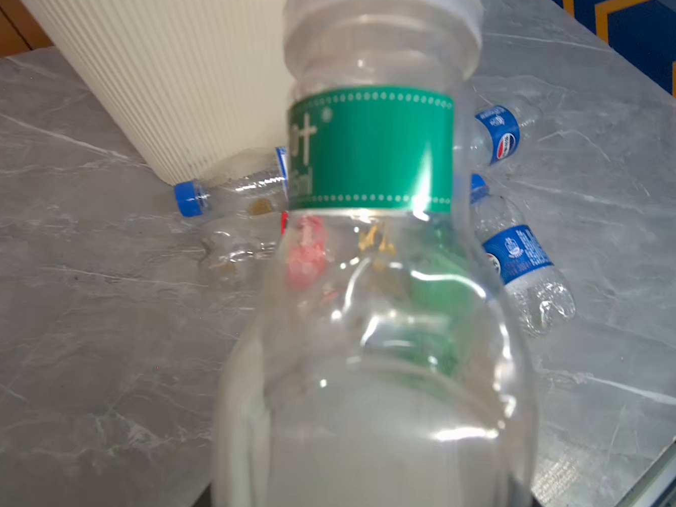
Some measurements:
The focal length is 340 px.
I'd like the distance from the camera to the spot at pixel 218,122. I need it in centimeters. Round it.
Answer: 30 cm
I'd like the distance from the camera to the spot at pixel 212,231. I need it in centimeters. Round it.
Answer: 35 cm
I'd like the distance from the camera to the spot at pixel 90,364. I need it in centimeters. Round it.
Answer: 29 cm
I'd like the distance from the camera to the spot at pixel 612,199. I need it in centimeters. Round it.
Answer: 38 cm
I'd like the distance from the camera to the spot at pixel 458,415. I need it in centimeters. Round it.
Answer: 7 cm
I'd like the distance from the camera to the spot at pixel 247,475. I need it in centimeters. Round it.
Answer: 7 cm
